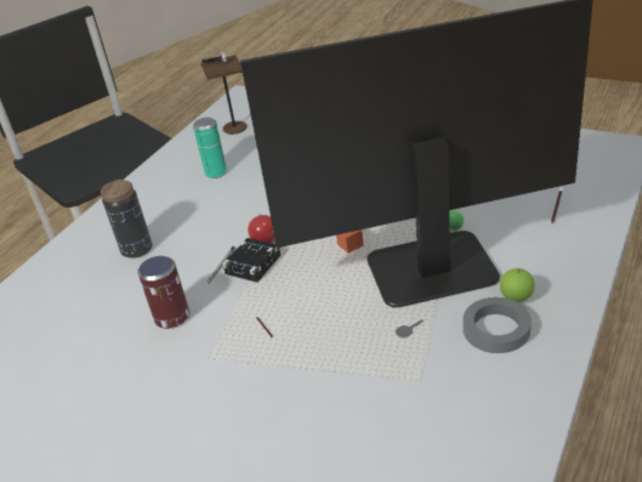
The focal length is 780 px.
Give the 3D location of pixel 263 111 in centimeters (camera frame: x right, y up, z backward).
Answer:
(-8.6, 19.8, -119.8)

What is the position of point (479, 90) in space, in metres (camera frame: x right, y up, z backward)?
(0.258, 0.243, -1.252)

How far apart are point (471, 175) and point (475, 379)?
0.356m

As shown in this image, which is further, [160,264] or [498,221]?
[498,221]

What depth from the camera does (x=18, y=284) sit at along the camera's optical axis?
5.161ft

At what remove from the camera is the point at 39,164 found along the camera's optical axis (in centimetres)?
261.0

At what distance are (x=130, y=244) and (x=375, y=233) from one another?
19.31 inches

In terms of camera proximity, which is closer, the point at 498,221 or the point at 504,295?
the point at 504,295

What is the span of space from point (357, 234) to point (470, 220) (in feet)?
0.784

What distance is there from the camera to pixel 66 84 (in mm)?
2671

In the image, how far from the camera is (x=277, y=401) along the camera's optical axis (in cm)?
124.0

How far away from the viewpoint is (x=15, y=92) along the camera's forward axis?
257.1 centimetres

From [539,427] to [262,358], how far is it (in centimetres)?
46.8

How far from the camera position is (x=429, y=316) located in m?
1.353

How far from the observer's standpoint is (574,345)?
4.120ft

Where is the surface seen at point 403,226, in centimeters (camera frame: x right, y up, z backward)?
(16.8, 3.0, -157.4)

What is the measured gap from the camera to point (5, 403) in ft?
4.304

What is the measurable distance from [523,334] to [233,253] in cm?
58.2

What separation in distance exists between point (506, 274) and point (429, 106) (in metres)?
0.326

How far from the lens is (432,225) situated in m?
1.356
